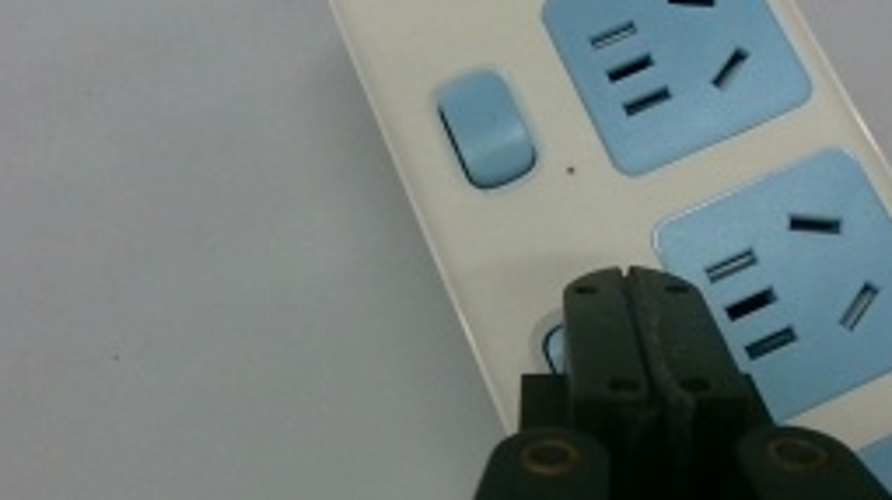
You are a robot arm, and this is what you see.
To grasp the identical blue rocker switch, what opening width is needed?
0.4in
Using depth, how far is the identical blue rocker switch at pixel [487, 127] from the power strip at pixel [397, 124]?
0.6in
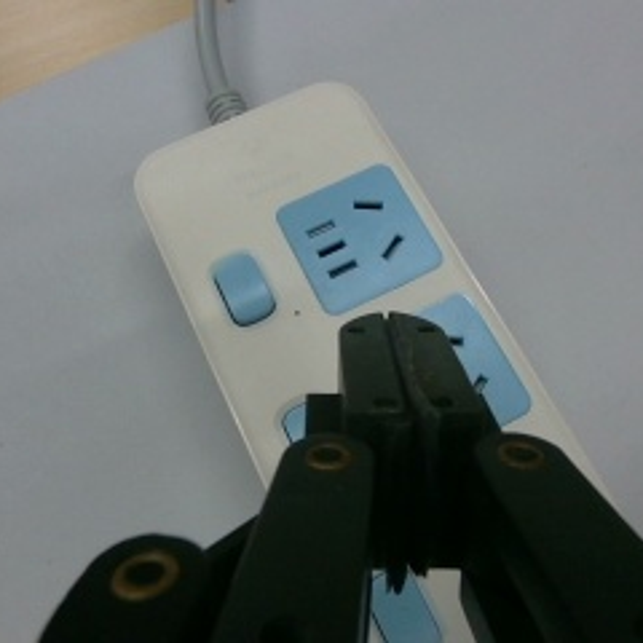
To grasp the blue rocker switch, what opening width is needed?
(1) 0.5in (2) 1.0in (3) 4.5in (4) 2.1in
1
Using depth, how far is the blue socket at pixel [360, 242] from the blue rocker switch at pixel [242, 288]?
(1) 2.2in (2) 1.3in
2
